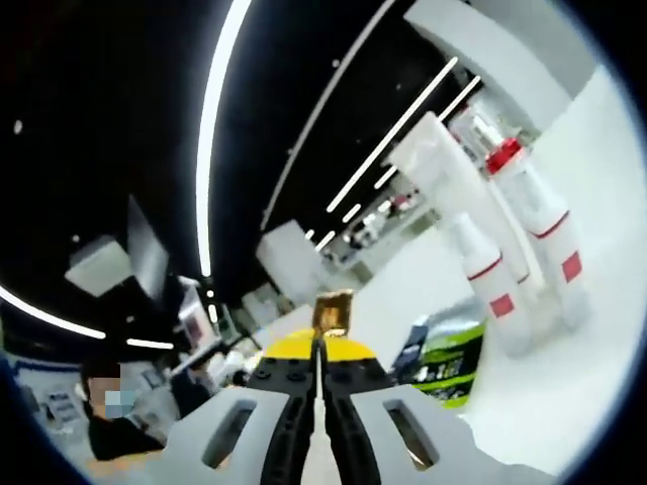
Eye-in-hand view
Check if the point at <255, 124> is closer to camera than the point at <218, 377>. Write 1 for yes and 0 for no. 0
Work out how far the point at <445, 258> is from the camera's viewpoint. Use cm. Leave out the unit. 42.8
depth of the point at <269, 395>
Use cm. Leave out the unit. 5.7
Need to know if the point at <394, 303> is further from the camera than the point at <290, 233>. Write 1 for yes and 0 for no. 0
Give the 3D distance separating the point at <255, 124> and the point at <290, 233>. Use cm. Leave out the unit. 272.4
Can you tell how far the point at <200, 163> is from the camera? Use cm. Leave out the unit. 184.7
Measure how far the point at <445, 258> and the point at <394, 303> are from each other. Use cm. Leave out the unit. 15.6
